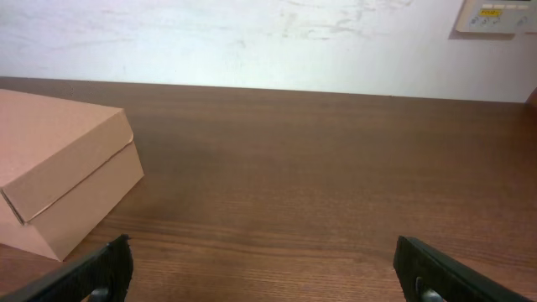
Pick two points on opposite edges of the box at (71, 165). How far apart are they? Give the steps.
True size ≈ 16.5 cm
Edge pixels: (71, 101), (71, 251)
Size in the image = 251 - 101 = 150 px
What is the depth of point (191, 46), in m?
0.570
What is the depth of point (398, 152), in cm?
42.8
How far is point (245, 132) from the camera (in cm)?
46.2
